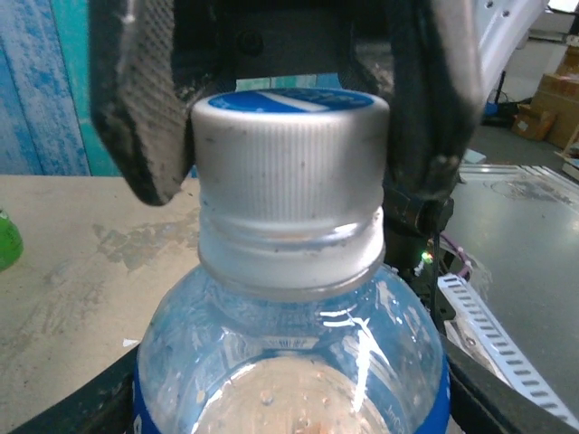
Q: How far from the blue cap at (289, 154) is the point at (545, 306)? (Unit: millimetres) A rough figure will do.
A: Close to 512 mm.
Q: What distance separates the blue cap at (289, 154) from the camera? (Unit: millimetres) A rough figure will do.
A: Roughly 44 mm from the viewpoint.
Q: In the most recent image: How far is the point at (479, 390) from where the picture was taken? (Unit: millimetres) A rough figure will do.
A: I'd say 59 mm.
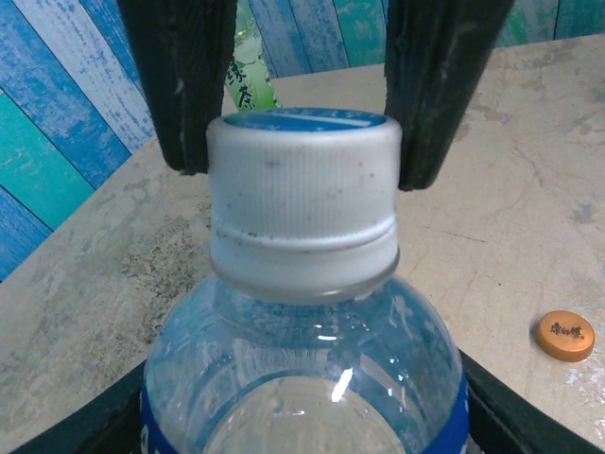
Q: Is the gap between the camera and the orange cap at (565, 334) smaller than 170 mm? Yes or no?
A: No.
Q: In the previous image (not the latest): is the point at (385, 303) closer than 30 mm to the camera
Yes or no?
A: No.
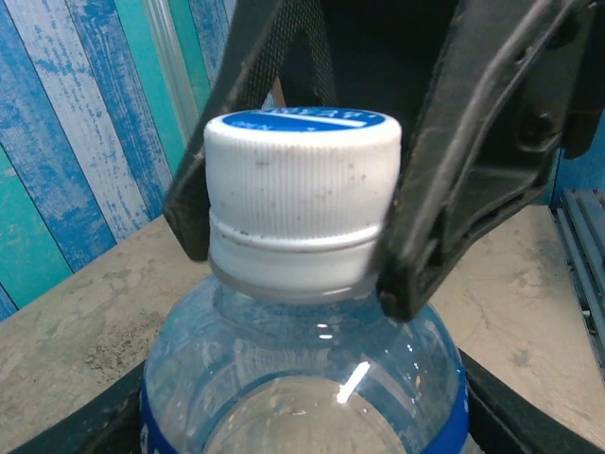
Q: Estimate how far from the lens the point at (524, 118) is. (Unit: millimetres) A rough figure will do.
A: About 89 mm from the camera.
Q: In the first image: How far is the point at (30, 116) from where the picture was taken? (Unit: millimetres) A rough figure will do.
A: It's 580 mm away.
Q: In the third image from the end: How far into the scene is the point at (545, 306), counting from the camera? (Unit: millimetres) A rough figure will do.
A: I'd say 431 mm.
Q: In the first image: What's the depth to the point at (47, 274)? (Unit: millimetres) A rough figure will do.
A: Somewhere near 390 mm.
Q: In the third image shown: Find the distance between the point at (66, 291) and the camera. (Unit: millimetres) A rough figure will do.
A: Somewhere near 560 mm.
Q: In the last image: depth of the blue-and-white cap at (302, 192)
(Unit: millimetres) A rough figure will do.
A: Somewhere near 47 mm.
